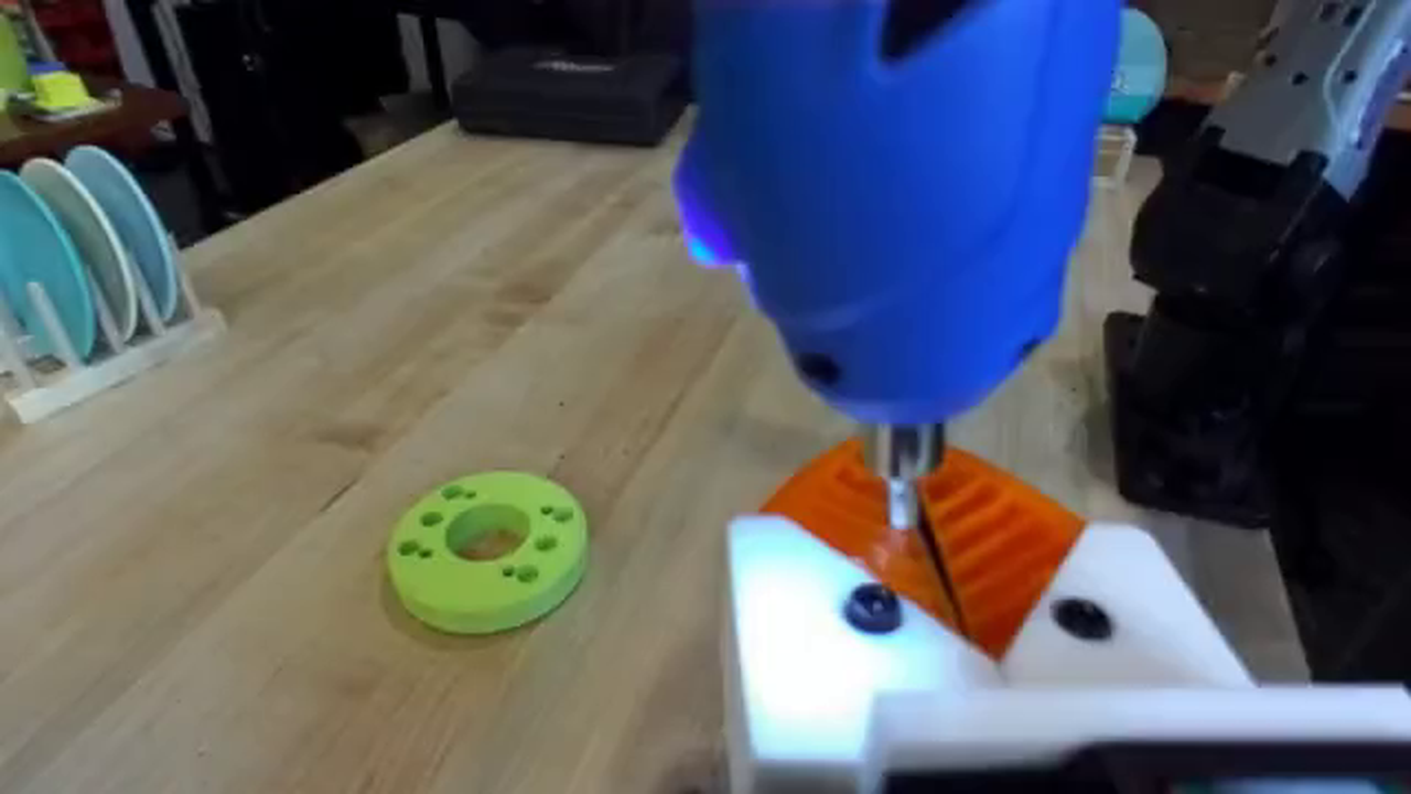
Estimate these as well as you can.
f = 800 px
the green disc_width: 87 mm
farthest of the green disc and the white holder seen at (47, 387): the white holder
